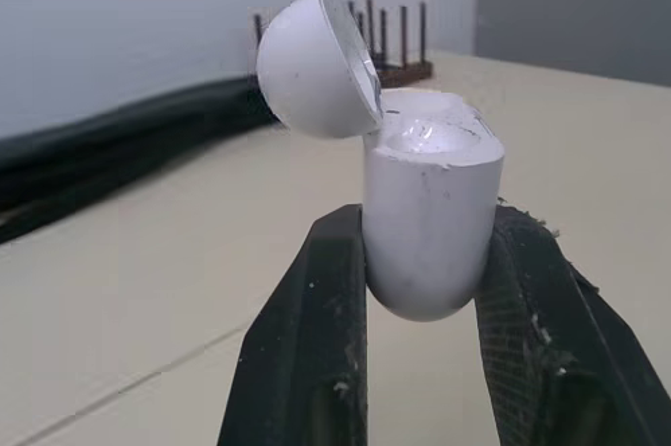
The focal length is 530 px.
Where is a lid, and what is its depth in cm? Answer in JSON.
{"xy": [318, 78], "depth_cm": 7.1}
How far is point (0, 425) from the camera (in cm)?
20.9
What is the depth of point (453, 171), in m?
0.072
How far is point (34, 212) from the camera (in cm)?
36.0
